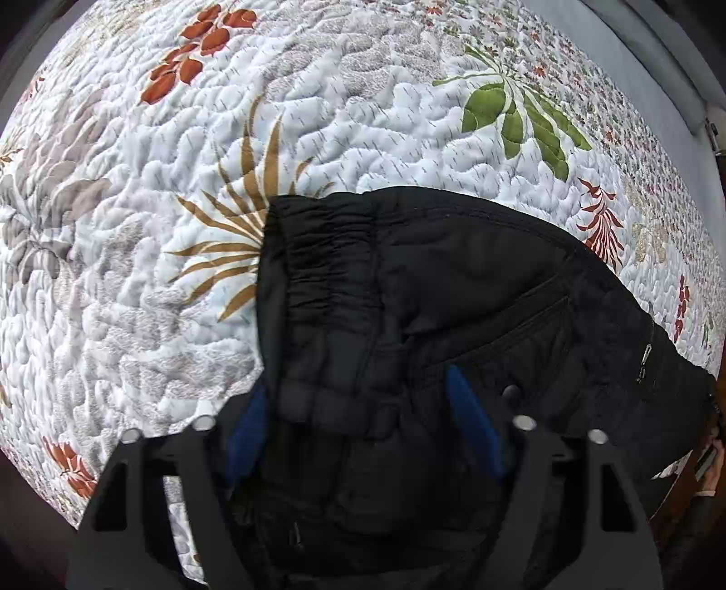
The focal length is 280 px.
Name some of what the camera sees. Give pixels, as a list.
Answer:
- white floral quilt (136, 227)

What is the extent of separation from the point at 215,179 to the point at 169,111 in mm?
30

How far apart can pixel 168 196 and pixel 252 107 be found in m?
0.032

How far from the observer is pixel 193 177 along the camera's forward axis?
0.056m

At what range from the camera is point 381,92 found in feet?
0.201

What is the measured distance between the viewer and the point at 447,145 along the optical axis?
0.065 m

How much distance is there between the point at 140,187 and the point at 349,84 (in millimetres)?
63

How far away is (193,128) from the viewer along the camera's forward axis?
0.174 feet

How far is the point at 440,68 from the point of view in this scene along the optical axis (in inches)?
2.53

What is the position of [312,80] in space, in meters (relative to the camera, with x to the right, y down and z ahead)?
(-0.014, -0.058, 0.056)

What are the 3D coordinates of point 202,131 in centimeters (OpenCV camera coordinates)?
(-4.3, -4.4, 5.4)

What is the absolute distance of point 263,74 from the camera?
54 millimetres

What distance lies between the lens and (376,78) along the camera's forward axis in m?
0.060

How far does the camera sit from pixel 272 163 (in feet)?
0.189

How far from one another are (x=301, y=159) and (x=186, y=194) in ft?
0.100
